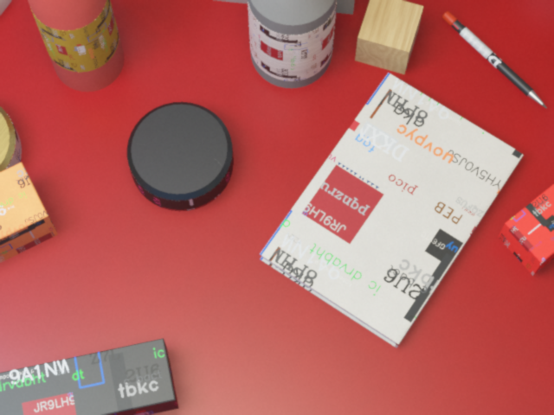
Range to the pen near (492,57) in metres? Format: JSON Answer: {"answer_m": 1.097}
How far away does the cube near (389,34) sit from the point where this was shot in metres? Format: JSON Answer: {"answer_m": 1.065}
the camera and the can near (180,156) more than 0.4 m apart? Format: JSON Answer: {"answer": true}
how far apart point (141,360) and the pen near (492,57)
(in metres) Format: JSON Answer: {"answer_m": 0.390}
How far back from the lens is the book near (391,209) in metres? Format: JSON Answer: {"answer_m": 1.047}
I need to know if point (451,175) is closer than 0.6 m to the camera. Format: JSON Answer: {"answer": false}
